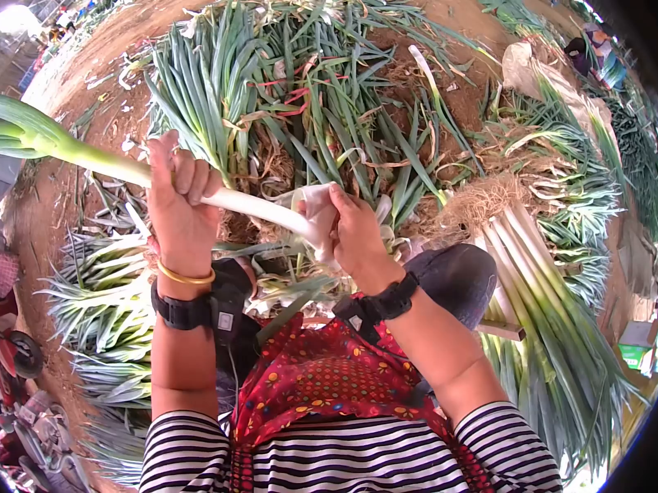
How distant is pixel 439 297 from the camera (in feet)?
1.370

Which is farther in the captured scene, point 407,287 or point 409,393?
point 409,393

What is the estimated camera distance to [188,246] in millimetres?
211

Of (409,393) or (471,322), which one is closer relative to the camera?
(409,393)

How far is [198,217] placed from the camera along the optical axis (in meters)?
0.222

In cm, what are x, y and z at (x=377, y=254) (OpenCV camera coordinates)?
(5.5, 0.9, 28.6)

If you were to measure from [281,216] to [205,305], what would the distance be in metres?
0.133

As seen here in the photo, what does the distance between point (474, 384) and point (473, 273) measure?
0.206 m

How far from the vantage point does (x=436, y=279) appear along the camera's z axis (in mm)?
437

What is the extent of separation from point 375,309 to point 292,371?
0.179 metres

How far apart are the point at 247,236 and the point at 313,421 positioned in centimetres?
65.0

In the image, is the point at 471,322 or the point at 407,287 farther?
the point at 471,322

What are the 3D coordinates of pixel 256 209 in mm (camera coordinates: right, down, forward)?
(-78, -40, 262)

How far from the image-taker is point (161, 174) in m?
0.175

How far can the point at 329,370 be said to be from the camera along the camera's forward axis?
1.173ft

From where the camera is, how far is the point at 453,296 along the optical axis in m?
0.392

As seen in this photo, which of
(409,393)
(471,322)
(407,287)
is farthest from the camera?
(471,322)

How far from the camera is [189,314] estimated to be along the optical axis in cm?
22.5

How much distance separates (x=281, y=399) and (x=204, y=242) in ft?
0.822

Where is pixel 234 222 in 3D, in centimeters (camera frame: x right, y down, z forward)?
(-29.8, -7.6, 75.6)

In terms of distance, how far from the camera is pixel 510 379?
422 mm

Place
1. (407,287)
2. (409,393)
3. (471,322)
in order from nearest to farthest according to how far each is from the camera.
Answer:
(407,287)
(409,393)
(471,322)

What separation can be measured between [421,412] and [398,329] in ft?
0.358
